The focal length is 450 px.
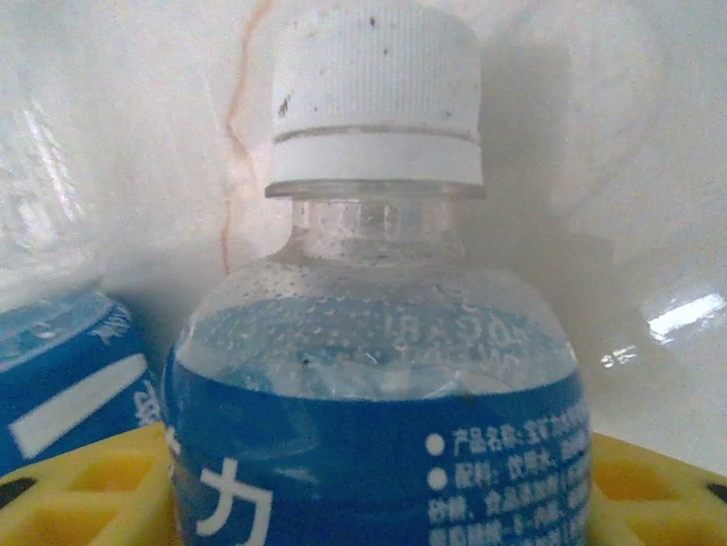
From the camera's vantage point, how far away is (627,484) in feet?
0.232

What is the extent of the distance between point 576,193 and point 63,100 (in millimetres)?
117

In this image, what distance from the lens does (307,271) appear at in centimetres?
6.7

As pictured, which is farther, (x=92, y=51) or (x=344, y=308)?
(x=92, y=51)

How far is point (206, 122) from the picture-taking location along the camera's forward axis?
3.87 inches

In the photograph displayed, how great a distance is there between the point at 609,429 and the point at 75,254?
139 mm

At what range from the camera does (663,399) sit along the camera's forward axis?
93 millimetres

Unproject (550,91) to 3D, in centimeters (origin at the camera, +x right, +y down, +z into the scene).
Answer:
(3.4, -3.3, 8.0)

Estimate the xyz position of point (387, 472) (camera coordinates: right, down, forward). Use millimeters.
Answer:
(3, 22, 48)

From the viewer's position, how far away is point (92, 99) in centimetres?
10.3

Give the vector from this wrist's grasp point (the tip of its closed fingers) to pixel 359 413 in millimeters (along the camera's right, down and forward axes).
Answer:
(-2, -18, -44)

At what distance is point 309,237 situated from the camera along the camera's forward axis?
0.073m

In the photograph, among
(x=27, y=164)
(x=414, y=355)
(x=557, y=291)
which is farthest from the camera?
(x=27, y=164)

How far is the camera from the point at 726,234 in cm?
8.1

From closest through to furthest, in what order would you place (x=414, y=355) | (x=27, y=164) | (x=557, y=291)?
(x=414, y=355)
(x=557, y=291)
(x=27, y=164)

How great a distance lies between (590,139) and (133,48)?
0.316 feet

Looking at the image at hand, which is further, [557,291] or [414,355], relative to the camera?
[557,291]

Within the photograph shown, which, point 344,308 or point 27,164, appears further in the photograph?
point 27,164

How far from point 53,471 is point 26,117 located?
3.50 inches

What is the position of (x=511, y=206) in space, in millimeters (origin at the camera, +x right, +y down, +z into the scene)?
(30, -13, 88)

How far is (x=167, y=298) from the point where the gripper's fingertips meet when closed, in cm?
6.3

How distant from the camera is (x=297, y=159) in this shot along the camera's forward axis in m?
0.068

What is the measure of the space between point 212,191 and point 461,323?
0.069 m

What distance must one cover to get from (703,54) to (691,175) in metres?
0.020

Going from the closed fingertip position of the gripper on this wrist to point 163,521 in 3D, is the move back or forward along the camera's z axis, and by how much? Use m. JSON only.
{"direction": "back", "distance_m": 0.034}

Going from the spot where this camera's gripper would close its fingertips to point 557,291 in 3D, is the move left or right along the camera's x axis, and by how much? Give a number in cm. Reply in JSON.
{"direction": "right", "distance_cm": 3.9}

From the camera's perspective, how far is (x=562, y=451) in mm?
56
